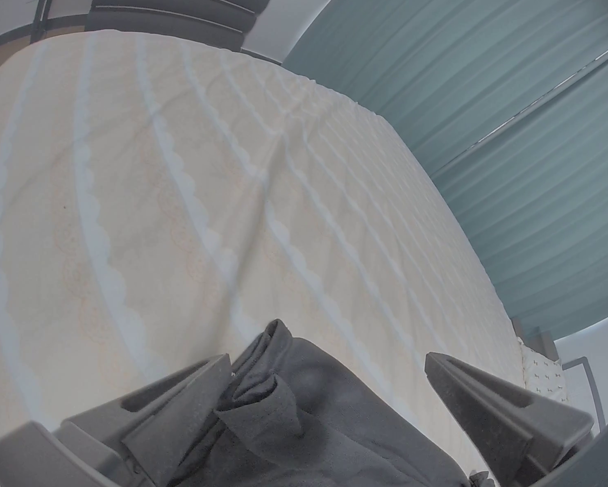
**Question:** Distance from camera: which is greater, point [301, 381] or point [426, 115]? Use a full sentence.
**Answer:** Comparing point [301, 381] with point [426, 115], the object at greater depth is point [426, 115].

**Question:** Looking at this photo, what's the depth of point [148, 287] (inches)? Use a full sentence.
**Answer:** The camera is separated from point [148, 287] by 4.7in.

**Question:** Work out how far point [377, 378] is from the camera's viewpoint. Answer in inches. Use a full sentence.
**Answer:** Looking through the camera, point [377, 378] is about 7.2in away.

**Question:** Quick one: depth of point [148, 169] (inches)? Use a full sentence.
**Answer:** The distance between the lens and point [148, 169] is 6.1in.

**Question:** Please determine how far apart point [493, 237] and point [426, 115] are. Answer in inches. Use a full sentence.
**Answer:** Going straight from point [493, 237] to point [426, 115] covers 37.0in.

**Question:** Which object has the greater depth, point [493, 237] or point [165, 354]? Use a full sentence.
**Answer:** In this photo, of point [493, 237] and point [165, 354], the more distant one is point [493, 237].

